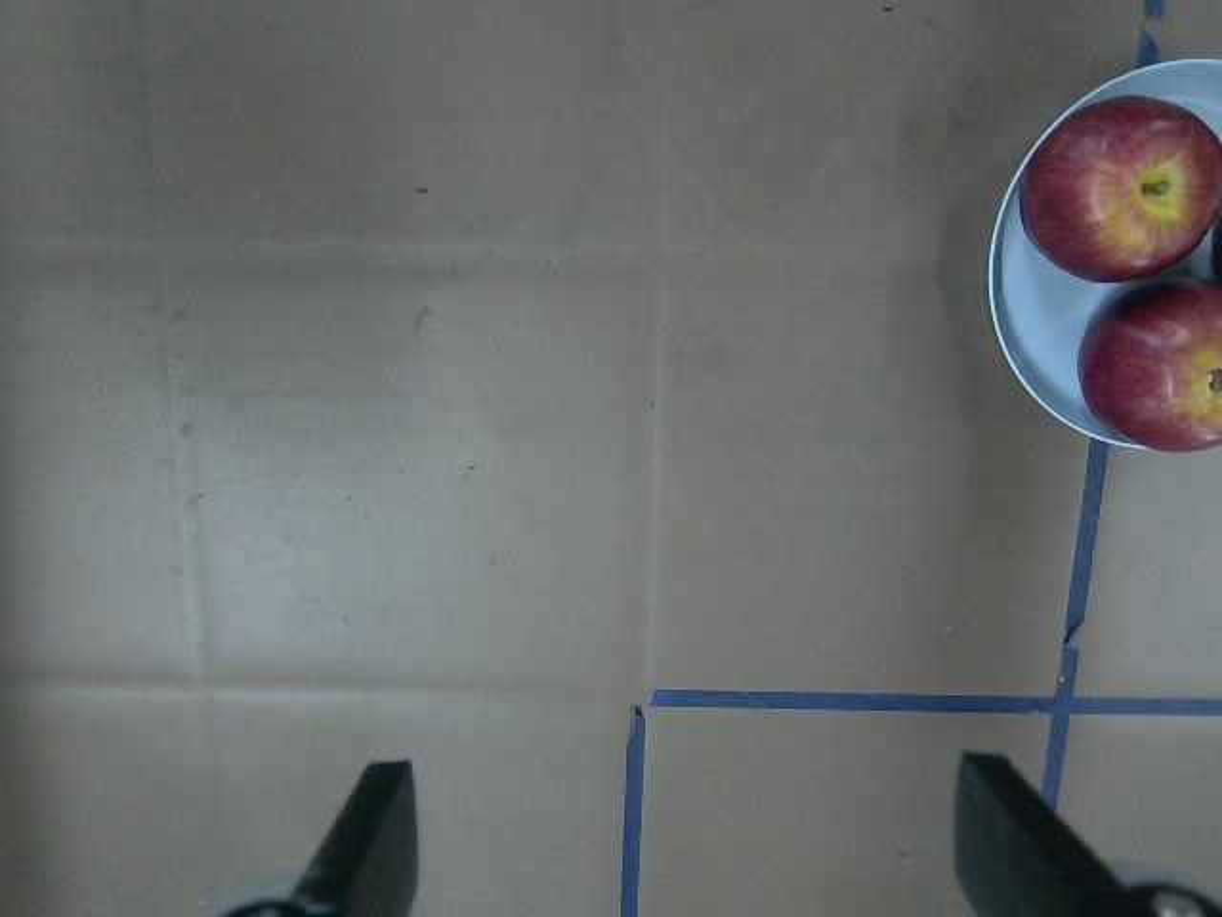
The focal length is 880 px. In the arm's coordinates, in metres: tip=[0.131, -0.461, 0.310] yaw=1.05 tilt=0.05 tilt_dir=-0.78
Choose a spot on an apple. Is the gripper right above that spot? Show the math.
Apple: at (1121, 186)
Spot straight below the gripper: (648, 484)
Gap right in the picture ~ 0.196 m
Gap up in the picture ~ 0.138 m
Picture right, in the arm's axes = (cos(yaw), sin(yaw)) = (cos(1.05), sin(1.05)) = (0.498, 0.867)
Picture up, in the arm's axes = (-sin(yaw), cos(yaw)) = (-0.867, 0.498)
Move = gap right * picture right + gap up * picture up = 0.196 * (0.498, 0.867) + 0.138 * (-0.867, 0.498) = (-0.022, 0.239) m
New position = tip + move = (0.131, -0.461) + (-0.022, 0.239) = (0.109, -0.222) m
Distance to move = sqrt((-0.022)**2 + 0.239**2) = 0.240 m
Lined up (within 0.02 m)? 0.240 >= 0.02, so no
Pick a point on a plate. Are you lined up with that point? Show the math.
Plate: at (1045, 306)
Spot straight below the gripper: (648, 484)
Gap right in the picture ~ 0.197 m
Gap up in the picture ~ 0.090 m
Picture right, in the arm's axes = (cos(yaw), sin(yaw)) = (cos(1.05), sin(1.05)) = (0.498, 0.867)
Picture up, in the arm's axes = (-sin(yaw), cos(yaw)) = (-0.867, 0.498)
Move = gap right * picture right + gap up * picture up = 0.197 * (0.498, 0.867) + 0.090 * (-0.867, 0.498) = (0.020, 0.216) m
New position = tip + move = (0.131, -0.461) + (0.020, 0.216) = (0.151, -0.245) m
Distance to move = sqrt(0.020**2 + 0.216**2) = 0.217 m
Lined up (within 0.02 m)? 0.217 >= 0.02, so no
